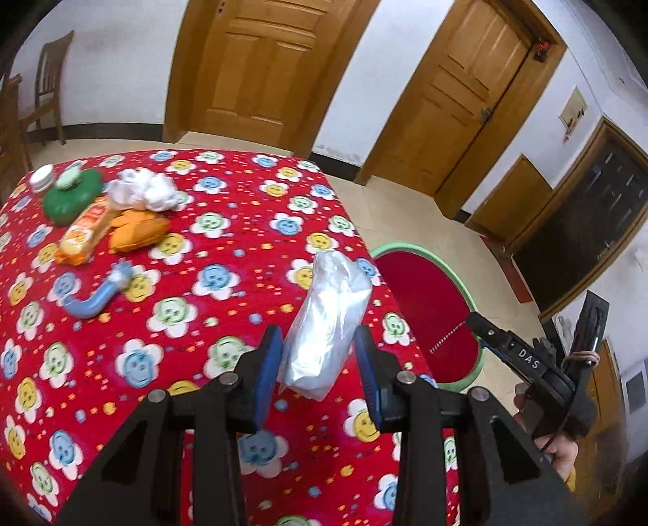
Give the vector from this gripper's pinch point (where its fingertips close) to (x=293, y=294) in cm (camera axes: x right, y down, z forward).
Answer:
(-2.5, -1.0, 9.4)

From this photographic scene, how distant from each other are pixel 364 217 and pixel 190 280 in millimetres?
1304

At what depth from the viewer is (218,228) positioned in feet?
0.795

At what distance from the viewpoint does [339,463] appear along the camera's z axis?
14.1 centimetres

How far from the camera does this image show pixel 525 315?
152.1 cm

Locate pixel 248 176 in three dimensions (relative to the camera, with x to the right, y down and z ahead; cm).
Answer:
(-10.2, -12.7, 32.1)

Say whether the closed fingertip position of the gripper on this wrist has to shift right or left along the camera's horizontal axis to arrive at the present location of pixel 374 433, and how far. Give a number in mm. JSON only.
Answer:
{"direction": "right", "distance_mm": 42}

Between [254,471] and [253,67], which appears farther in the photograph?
[253,67]

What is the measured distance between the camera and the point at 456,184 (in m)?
1.806

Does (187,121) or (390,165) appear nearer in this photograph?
(187,121)

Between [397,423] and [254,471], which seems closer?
[397,423]

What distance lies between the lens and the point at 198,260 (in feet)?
0.689

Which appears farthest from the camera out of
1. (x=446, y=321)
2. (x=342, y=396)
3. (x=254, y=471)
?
(x=446, y=321)

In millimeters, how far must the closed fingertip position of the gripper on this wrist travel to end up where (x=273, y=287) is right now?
103

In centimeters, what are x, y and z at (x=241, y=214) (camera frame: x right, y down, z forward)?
(-9.0, -6.0, 26.7)

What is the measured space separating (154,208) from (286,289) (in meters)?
0.158

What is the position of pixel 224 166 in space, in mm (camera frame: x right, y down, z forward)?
(-138, -144, 316)

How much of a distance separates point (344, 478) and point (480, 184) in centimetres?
211.2

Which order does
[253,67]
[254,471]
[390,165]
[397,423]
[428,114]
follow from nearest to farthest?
[397,423] → [254,471] → [253,67] → [428,114] → [390,165]

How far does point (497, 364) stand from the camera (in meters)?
1.055

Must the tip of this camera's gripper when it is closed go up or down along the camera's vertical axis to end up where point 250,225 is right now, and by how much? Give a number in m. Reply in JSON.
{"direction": "up", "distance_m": 0.080}

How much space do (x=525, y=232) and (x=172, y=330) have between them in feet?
9.234

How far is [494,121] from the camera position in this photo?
1.354m

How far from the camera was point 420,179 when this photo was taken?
1.895 meters

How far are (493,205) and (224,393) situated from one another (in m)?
2.384

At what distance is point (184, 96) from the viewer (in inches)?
43.12

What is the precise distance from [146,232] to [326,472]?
0.240 m
